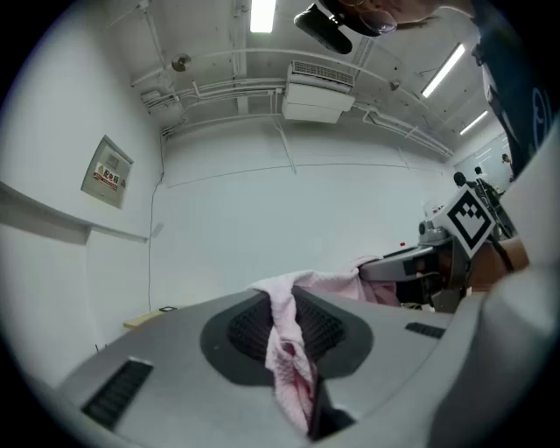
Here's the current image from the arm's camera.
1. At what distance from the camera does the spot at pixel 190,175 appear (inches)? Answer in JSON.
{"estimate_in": 56.8}
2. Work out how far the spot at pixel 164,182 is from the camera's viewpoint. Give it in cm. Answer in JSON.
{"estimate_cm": 137.4}
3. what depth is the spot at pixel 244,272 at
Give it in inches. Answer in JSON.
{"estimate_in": 48.4}
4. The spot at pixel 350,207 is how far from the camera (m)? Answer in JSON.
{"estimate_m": 1.553}
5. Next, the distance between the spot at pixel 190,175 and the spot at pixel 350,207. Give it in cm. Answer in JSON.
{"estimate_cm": 208.6}
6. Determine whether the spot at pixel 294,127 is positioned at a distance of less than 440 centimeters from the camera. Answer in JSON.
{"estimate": true}
